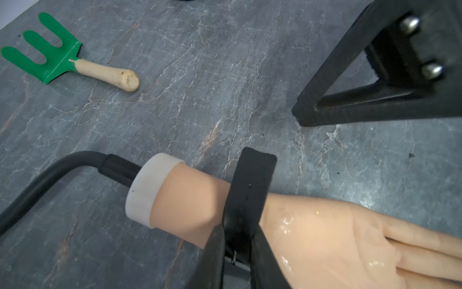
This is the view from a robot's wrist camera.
jaw alignment to the white collar at pixel (147, 189) (meters) ... left: 0.055 / up: 0.016
the strap at pixel (249, 189) above/below tool axis (wrist cam) (meters) ... up: 0.028
the strap at pixel (249, 189) lateral position vs fingertips (meters) ... right: 0.009
the white collar at pixel (147, 189) z distance from camera (meters) ... 0.104
